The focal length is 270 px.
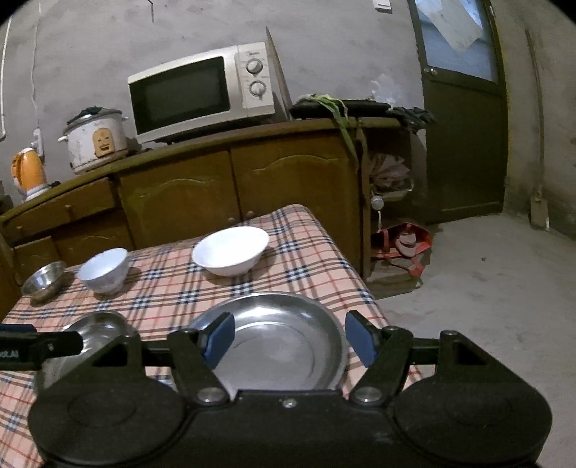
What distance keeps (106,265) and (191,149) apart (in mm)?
402

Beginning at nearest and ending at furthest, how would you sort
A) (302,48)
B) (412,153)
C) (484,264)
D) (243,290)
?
1. (243,290)
2. (302,48)
3. (484,264)
4. (412,153)

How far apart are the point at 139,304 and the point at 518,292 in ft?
4.663

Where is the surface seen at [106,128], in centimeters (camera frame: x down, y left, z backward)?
(-48.6, 71.8, -78.8)

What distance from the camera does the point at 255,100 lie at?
2.388 feet

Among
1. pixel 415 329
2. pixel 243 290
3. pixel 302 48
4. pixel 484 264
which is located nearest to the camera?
pixel 243 290

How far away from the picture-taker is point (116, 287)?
48.0 cm

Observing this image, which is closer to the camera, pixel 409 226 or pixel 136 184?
pixel 136 184

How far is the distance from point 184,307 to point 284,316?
0.615ft

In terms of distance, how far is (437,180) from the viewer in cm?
141.4

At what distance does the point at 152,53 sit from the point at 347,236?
1.248m

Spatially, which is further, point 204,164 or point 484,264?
point 484,264

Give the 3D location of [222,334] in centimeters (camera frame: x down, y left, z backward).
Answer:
(3.5, 2.9, -10.9)

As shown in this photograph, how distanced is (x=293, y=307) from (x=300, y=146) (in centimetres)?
53.4

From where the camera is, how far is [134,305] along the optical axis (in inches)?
17.69

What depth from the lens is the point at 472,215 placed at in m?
1.574

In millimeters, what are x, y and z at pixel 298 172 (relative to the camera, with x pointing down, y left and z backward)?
(-236, -27, -776)

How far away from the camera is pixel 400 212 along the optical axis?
1.197 meters

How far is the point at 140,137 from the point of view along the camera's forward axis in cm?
73.1

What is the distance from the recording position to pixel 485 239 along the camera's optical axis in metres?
1.325

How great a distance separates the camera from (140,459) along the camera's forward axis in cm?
3.2

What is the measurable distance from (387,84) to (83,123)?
1.277 meters

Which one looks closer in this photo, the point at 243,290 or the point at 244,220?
the point at 243,290
